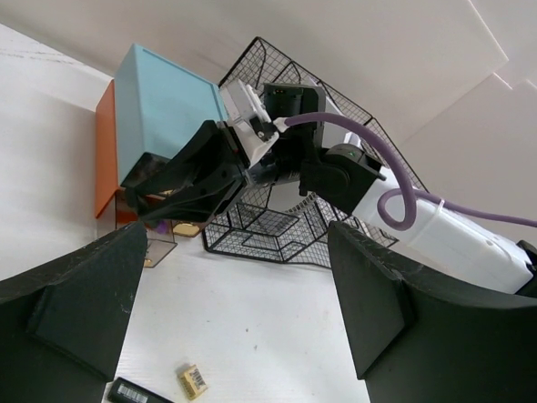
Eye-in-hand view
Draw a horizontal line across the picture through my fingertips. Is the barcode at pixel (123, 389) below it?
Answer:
Yes.
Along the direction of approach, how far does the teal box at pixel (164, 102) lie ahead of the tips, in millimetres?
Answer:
322 mm from the fingertips.
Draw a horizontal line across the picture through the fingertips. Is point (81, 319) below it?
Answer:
Yes.
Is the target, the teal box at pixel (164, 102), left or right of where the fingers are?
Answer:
From what I can see, left.
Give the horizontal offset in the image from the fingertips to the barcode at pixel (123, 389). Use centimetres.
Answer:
Close to 12.3 cm to the left.
